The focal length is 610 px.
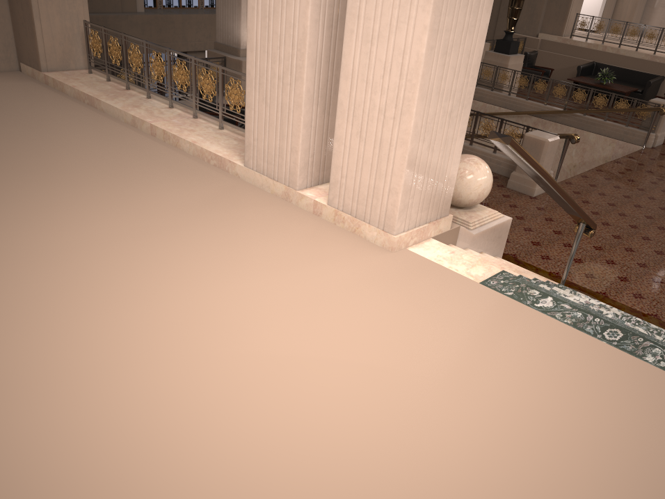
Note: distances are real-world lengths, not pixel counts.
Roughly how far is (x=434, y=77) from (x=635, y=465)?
265 centimetres

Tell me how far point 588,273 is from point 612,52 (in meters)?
12.0

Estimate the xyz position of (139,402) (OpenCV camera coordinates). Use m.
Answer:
(-0.91, 0.72, 2.84)

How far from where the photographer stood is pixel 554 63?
17.6 m

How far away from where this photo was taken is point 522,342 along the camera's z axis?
11.9 ft

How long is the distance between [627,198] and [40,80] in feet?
27.2

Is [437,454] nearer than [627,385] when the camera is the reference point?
Yes

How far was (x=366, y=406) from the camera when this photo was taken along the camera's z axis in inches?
117

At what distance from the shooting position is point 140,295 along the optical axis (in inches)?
145

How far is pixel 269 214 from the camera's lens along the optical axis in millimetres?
4979

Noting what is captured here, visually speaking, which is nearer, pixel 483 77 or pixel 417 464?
pixel 417 464

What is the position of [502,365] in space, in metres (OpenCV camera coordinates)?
(0.96, 0.65, 3.39)

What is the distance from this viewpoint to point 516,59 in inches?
572

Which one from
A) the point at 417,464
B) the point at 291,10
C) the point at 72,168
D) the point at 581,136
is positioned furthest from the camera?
the point at 581,136

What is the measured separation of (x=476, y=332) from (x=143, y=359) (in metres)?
1.94

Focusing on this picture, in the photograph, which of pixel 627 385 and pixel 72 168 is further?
pixel 72 168

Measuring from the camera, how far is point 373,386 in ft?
10.2

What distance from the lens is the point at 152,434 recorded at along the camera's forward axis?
2.66 metres

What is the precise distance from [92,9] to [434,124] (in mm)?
13855

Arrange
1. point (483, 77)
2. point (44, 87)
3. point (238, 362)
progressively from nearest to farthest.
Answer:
point (238, 362), point (44, 87), point (483, 77)

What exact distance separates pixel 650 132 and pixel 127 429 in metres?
11.8

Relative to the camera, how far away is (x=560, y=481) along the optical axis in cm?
263

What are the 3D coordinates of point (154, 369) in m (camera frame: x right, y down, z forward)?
(-0.91, 0.61, 3.07)
